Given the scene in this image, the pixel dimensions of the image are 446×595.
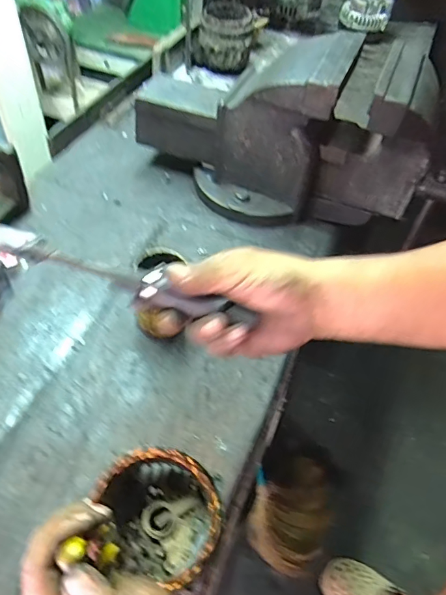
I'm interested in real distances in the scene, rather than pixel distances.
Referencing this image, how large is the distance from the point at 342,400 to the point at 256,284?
4.345 ft

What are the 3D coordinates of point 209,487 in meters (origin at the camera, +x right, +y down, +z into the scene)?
(-0.014, 0.185, 0.427)

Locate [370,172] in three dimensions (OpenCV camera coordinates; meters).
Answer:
(0.244, -0.207, 0.751)

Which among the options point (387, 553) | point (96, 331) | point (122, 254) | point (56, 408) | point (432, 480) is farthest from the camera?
point (432, 480)

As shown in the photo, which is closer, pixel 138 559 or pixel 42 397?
pixel 138 559

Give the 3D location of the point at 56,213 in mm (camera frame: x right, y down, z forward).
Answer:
(-304, -153, 813)

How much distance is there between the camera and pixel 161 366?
638 mm

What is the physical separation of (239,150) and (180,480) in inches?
22.23

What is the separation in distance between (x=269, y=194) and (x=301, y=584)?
103.6 cm

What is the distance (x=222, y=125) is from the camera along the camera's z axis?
0.785 m

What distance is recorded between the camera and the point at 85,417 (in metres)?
0.579

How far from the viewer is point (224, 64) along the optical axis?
1140mm

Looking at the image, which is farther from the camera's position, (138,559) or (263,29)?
(263,29)

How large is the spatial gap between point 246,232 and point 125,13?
1.248 m

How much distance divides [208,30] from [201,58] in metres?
0.069

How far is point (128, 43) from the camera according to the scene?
4.713 ft

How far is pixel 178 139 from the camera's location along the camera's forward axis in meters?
0.867

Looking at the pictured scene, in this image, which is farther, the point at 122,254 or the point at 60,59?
the point at 60,59

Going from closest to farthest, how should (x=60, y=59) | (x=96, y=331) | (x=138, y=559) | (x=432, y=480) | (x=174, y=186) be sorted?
(x=138, y=559), (x=96, y=331), (x=174, y=186), (x=60, y=59), (x=432, y=480)

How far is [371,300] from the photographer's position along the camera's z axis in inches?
14.36

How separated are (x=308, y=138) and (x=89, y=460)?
1.899 ft

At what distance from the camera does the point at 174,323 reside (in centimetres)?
37.0

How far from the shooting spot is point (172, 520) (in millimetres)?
468
